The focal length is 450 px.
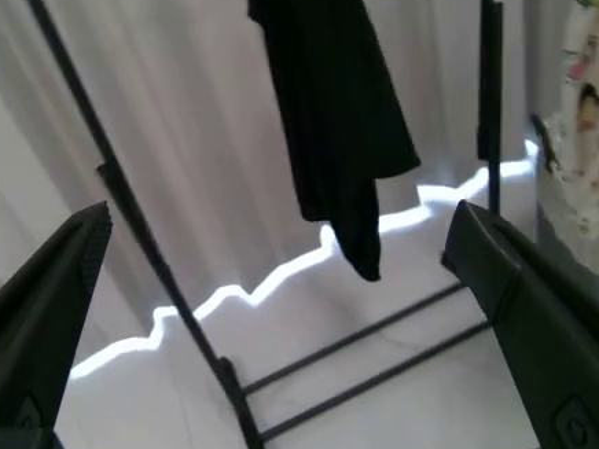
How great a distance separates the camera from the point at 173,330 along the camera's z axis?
4.447 ft

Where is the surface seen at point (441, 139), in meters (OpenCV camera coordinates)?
(0.464, -0.280, 1.545)

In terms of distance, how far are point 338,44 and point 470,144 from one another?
3.548 ft

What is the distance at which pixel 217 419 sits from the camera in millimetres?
1101

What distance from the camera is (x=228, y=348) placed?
1.27 metres

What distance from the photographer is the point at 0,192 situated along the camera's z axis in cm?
101.8

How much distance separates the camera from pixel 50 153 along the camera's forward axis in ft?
3.42

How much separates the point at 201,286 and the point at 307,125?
0.77 metres

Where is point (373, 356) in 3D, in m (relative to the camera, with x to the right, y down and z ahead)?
(0.186, 0.340, 1.176)

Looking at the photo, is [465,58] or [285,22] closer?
[285,22]

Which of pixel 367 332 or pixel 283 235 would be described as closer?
pixel 367 332

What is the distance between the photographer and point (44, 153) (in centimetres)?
103.0

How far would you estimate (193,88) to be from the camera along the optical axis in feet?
3.69

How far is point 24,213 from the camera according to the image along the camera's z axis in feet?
3.49

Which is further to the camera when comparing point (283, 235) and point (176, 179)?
point (283, 235)

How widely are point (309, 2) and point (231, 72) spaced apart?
548 mm

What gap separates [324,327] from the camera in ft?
4.17

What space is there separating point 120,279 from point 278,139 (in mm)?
615

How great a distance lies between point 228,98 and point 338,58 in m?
0.58

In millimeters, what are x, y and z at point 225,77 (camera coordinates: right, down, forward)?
(-190, -379, 1147)

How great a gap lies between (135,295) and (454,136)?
1162 millimetres

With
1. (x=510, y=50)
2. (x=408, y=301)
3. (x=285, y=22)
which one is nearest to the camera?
(x=285, y=22)

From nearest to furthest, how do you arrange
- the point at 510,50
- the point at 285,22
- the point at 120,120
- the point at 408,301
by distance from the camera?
the point at 285,22 < the point at 120,120 < the point at 408,301 < the point at 510,50
